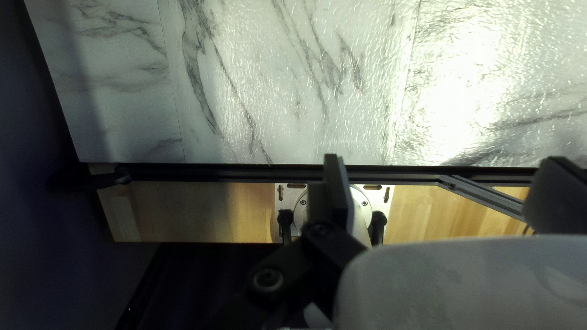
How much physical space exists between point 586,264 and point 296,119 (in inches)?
16.02

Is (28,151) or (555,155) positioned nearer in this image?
(28,151)

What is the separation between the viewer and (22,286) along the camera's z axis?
43.2 cm

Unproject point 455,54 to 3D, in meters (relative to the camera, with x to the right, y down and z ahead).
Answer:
(0.206, -0.140, 0.422)

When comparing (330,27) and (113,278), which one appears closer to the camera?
(330,27)

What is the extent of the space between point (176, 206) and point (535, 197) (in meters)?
0.503

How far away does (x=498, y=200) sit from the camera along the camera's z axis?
41.7 centimetres

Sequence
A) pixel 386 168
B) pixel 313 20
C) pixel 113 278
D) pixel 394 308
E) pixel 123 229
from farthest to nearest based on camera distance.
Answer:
pixel 113 278 → pixel 123 229 → pixel 386 168 → pixel 313 20 → pixel 394 308

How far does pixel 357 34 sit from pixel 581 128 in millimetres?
349

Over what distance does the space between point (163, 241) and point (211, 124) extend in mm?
248

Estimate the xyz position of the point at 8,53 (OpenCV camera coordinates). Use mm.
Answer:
(-338, -133, 393)

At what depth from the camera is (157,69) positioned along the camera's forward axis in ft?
1.421

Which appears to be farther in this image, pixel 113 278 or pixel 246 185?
pixel 113 278

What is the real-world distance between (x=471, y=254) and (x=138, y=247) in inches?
29.91

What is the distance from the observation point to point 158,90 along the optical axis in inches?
17.58

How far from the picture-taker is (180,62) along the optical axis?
42.9cm

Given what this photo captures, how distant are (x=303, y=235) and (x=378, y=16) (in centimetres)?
37.6

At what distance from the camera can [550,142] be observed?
0.475 m

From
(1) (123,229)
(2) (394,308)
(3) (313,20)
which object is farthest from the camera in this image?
(1) (123,229)

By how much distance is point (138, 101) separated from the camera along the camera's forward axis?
45.3cm

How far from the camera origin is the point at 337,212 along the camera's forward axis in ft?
0.355

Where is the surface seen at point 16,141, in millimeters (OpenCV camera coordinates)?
(-345, -29, 411)

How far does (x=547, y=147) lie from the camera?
47.9cm
